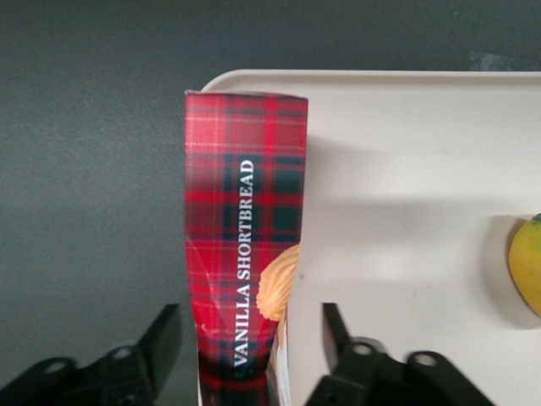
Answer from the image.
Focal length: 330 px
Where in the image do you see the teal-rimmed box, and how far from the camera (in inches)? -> not in the image
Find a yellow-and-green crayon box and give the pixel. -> yellow-and-green crayon box not visible
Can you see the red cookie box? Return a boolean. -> true
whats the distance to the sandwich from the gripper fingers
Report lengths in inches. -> no sandwich in view
